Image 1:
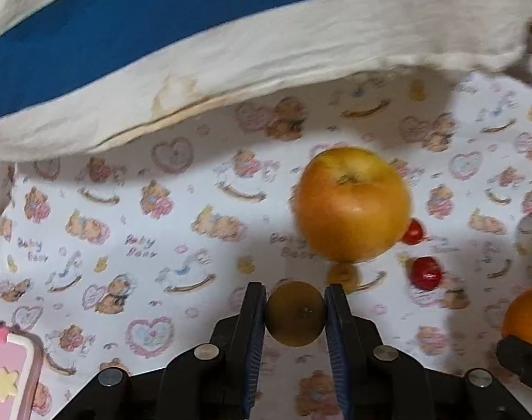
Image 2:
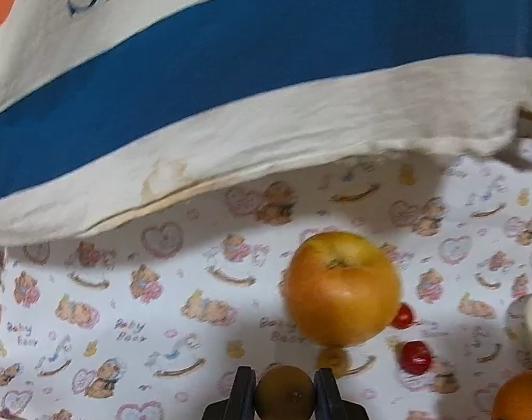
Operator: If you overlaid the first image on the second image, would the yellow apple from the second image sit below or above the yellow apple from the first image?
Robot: below
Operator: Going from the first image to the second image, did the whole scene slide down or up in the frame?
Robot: down
